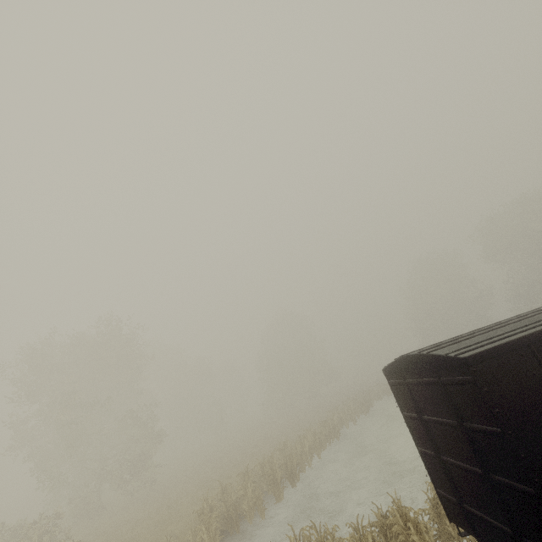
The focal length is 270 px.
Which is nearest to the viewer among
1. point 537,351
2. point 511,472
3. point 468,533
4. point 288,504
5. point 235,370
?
point 511,472

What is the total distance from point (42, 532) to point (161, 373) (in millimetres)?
32900

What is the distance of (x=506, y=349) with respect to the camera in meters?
4.88

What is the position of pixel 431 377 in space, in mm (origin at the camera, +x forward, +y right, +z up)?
(5906, 3498, -2316)

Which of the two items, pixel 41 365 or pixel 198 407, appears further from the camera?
pixel 198 407

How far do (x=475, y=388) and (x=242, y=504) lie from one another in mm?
16103

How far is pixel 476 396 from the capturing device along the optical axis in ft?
15.8

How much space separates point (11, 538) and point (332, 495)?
21.1 m

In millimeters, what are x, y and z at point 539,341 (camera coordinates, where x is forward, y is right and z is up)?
(5016, 4976, -1309)

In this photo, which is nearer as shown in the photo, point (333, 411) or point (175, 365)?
point (333, 411)

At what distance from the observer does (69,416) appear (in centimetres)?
2200

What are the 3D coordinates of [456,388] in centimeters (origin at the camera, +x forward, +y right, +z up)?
(524, 360, -227)

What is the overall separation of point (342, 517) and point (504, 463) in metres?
10.9

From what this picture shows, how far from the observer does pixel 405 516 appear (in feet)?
24.1

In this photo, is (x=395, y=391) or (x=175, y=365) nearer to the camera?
(x=395, y=391)

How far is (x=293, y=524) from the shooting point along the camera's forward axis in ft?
42.1

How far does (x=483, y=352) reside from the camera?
484 cm

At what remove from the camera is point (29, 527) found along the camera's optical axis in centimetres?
1575

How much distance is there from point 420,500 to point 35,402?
29824 millimetres

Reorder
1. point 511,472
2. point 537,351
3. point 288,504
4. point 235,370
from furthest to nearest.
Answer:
point 235,370, point 288,504, point 537,351, point 511,472

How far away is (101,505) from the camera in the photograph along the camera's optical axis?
2331 centimetres
